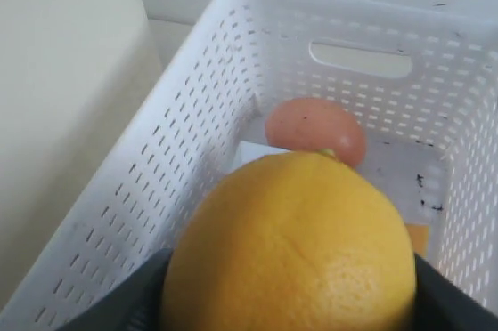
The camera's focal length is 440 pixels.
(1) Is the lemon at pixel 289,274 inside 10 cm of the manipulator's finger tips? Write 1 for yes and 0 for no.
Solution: 1
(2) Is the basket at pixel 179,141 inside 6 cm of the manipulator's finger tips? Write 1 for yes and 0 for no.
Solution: 0
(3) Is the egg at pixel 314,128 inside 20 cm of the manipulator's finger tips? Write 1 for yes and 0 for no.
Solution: 1
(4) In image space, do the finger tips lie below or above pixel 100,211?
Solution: below
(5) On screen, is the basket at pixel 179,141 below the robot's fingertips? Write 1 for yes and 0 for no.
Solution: 0
